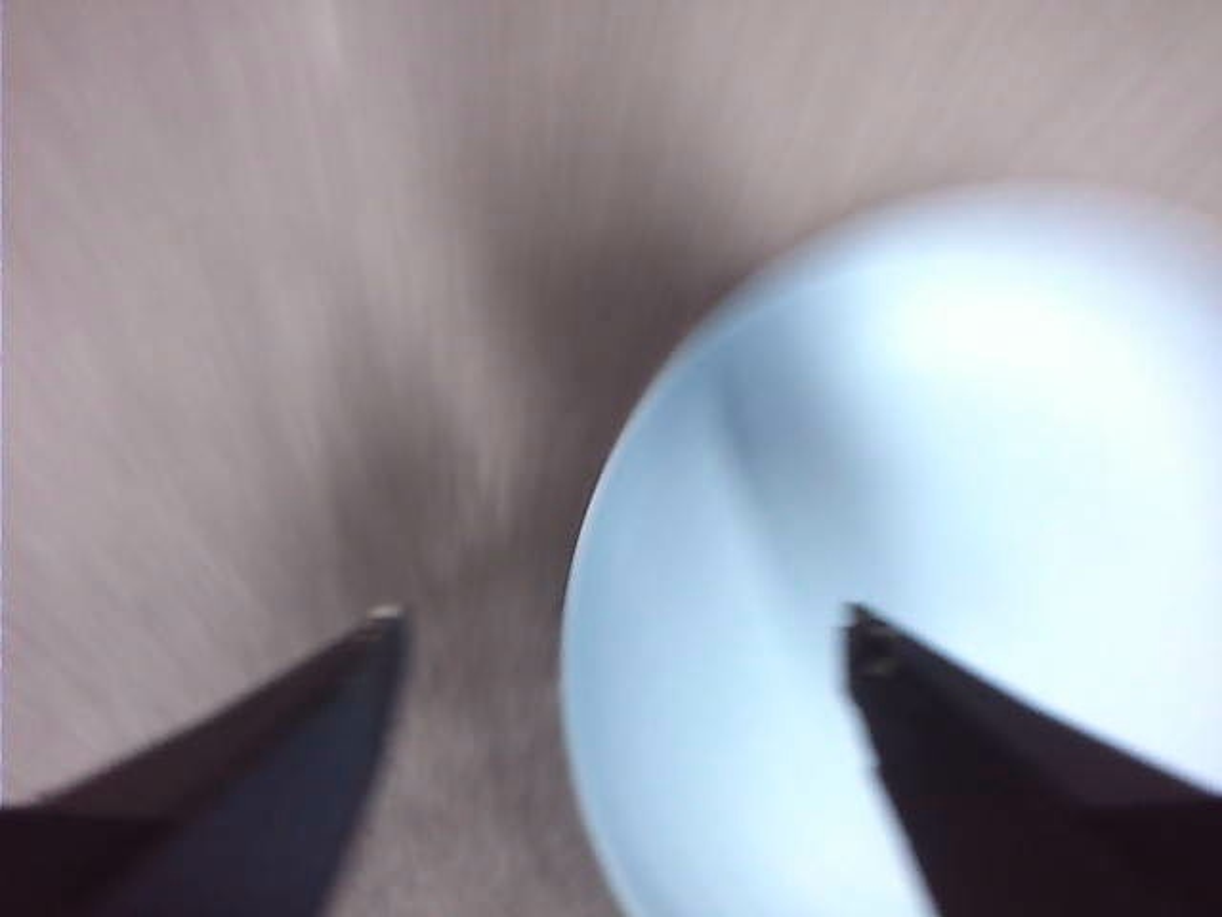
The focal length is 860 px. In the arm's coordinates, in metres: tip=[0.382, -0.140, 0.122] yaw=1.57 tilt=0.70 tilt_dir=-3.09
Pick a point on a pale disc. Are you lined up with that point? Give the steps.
Pale disc: at (917, 554)
Going straight down, the gripper lands at: (645, 693)
Gap right in the image ≈ 0.076 m
Gap up in the image ≈ 0.037 m
Image right, in the arm's axes = (cos(yaw), sin(yaw)) = (cos(1.57), sin(1.57)) = (0.001, 1.000)
Image up, in the arm's axes = (-sin(yaw), cos(yaw)) = (-1.000, 0.001)
Move = gap right · image right + gap up · image up = 0.076 · (0.001, 1.000) + 0.037 · (-1.000, 0.001) = (-0.037, 0.076) m
Goal = tip + move = (0.382, -0.140) + (-0.037, 0.076) = (0.345, -0.064) m
Distance to move = √((-0.037)² + 0.076²) = 0.085 m
Lined up (within 0.02 m)? 0.085 ≥ 0.02, so no
